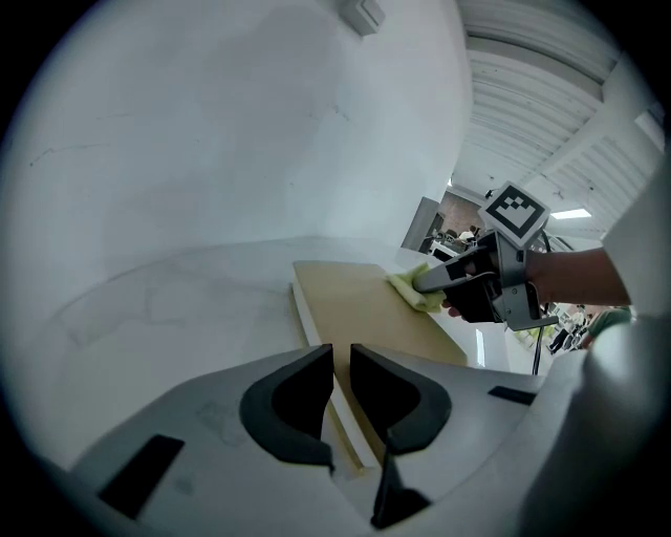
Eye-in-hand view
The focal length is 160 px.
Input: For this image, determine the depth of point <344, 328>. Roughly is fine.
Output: It's 136 millimetres away.
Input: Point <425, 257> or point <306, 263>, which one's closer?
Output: Point <306, 263>, it seems.
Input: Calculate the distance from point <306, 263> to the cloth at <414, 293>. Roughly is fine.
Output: Just about 155 millimetres.
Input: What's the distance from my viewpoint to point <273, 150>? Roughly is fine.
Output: Estimated at 234 millimetres.
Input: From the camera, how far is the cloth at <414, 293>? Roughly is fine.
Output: Looks like 209 millimetres.
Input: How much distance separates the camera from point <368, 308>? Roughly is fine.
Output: It's about 158 millimetres away.
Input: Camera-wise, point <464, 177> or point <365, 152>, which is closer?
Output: It's point <365, 152>.
